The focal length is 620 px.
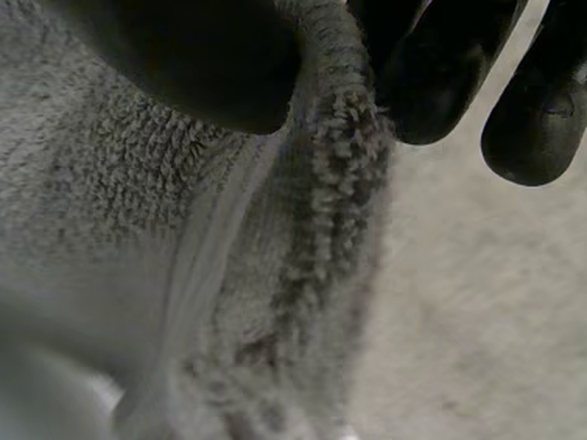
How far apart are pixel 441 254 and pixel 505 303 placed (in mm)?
82

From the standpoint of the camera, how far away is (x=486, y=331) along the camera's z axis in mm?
632

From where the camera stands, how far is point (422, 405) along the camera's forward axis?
663 mm

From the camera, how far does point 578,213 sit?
0.589 m

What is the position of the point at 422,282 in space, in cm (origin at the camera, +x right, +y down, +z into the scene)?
(13.8, 6.6, 65.2)

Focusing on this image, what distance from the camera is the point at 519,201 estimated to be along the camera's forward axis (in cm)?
60.9

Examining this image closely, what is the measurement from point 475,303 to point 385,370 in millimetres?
125

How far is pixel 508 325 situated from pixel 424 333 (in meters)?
0.088

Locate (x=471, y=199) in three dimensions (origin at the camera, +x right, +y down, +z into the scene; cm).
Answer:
(18.5, -2.1, 62.6)

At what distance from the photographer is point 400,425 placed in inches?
26.54

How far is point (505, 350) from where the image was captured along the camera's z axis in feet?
2.057

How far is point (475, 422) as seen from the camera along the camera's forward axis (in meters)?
0.644

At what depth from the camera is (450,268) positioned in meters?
0.640

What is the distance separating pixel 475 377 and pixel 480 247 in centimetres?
13.7

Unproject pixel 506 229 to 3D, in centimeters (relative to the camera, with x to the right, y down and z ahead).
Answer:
(21.9, 1.0, 61.6)

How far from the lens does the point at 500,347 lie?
628 mm

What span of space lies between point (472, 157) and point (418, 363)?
228 mm

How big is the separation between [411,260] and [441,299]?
0.051 m
